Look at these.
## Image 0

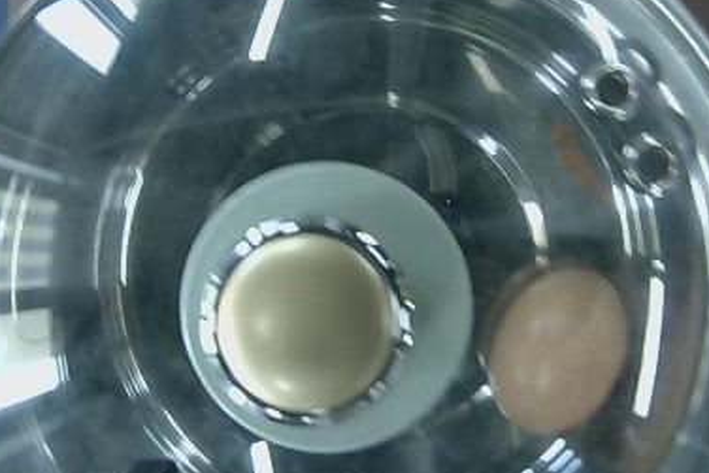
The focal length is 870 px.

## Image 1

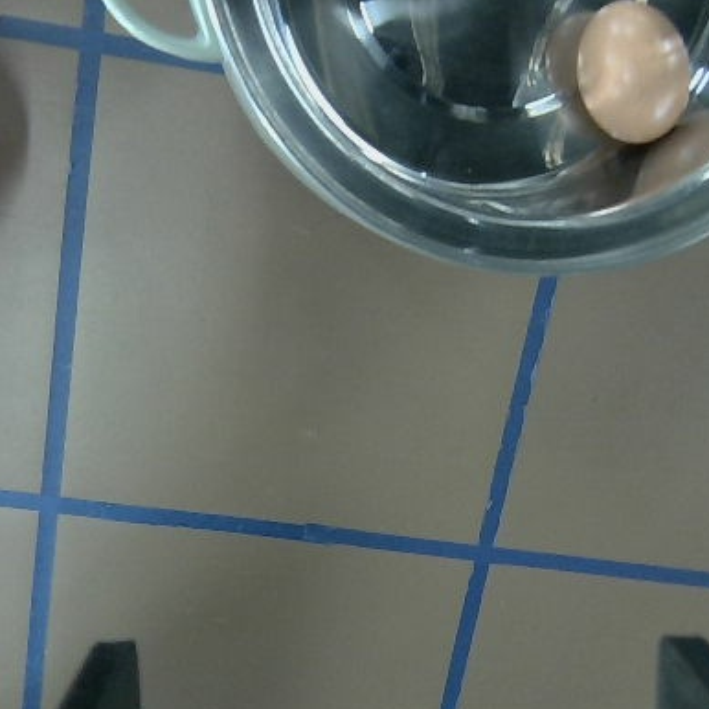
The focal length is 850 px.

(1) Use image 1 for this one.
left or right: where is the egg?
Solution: right
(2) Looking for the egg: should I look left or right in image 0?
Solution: right
